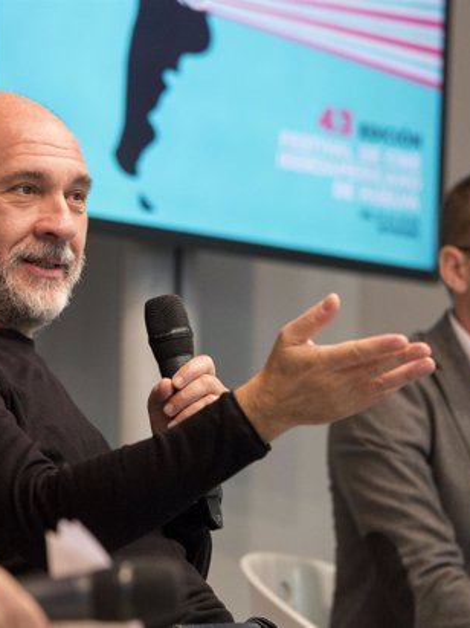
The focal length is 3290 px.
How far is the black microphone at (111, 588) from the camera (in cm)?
240.4
